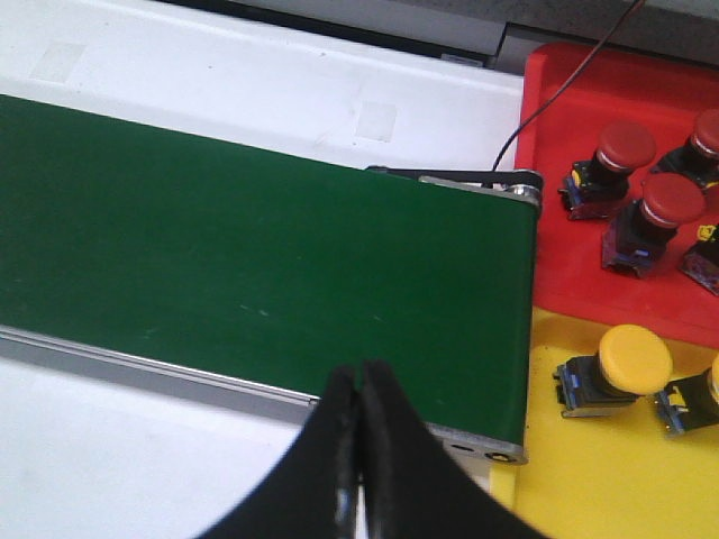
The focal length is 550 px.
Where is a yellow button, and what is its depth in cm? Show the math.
Location: (635, 358)
Edges: (600, 359), (671, 359)
Span in pixels = 671 - 600 = 71 px
Physical span: about 3.7 cm
Distance from the camera = focal length * physical span / span in pixels = 550 * 3.7 / 71 = 28.7 cm
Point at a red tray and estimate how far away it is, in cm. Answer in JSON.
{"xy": [660, 94], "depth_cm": 47.2}
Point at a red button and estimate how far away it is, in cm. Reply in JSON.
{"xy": [627, 146], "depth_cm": 36.3}
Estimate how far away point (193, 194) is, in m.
0.339
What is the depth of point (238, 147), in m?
0.357
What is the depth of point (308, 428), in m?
0.086
